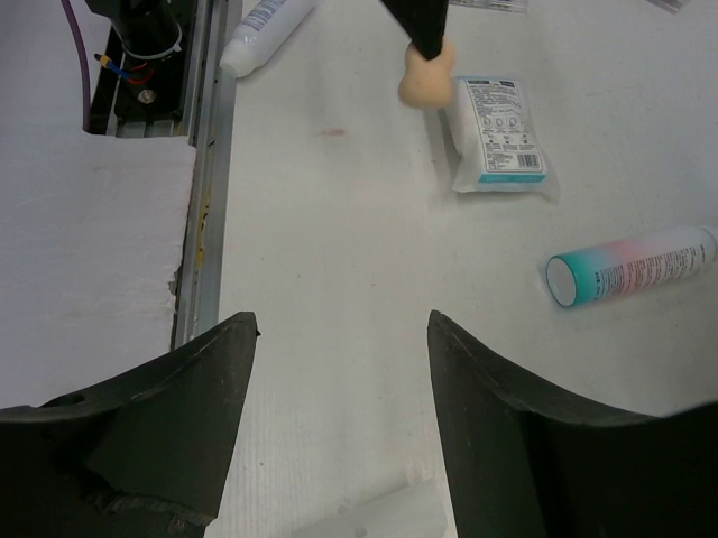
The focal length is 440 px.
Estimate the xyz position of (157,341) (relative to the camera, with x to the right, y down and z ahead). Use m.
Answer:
(-0.168, 0.055, 0.364)

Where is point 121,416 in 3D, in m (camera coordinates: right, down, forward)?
(-0.037, 0.022, 0.068)

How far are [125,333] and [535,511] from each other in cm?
37.6

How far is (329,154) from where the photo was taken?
0.44m

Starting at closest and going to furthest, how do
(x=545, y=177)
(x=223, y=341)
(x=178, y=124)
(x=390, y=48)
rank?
(x=223, y=341) → (x=545, y=177) → (x=178, y=124) → (x=390, y=48)

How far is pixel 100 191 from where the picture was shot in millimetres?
424

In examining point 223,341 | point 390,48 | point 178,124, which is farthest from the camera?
point 390,48

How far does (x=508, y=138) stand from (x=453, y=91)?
73 mm

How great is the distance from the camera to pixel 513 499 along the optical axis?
2.79 inches

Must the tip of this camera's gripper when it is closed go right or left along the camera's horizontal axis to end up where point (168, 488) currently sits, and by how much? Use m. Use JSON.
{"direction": "left", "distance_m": 0.031}

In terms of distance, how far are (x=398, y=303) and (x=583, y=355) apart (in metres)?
0.16

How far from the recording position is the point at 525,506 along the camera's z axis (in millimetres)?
67

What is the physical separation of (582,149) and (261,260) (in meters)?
0.34

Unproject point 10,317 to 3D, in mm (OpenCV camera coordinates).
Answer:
(-301, 36, 374)

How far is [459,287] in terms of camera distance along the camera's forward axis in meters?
0.38

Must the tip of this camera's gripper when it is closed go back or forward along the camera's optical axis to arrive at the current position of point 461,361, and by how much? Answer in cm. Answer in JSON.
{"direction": "back", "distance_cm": 4.5}

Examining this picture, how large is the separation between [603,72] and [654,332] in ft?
0.97

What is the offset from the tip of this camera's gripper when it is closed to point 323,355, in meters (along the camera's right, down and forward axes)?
(-0.023, 0.049, 0.211)

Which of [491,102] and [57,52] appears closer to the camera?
[491,102]

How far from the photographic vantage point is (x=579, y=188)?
420mm

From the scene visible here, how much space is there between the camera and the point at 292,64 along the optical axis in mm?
488

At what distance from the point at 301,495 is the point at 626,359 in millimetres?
280

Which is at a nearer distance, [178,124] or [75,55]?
[178,124]

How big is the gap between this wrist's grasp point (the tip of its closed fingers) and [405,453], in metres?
0.22

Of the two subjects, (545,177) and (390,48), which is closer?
(545,177)

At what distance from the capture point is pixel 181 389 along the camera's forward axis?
0.09 m

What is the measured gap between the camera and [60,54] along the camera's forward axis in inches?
19.71
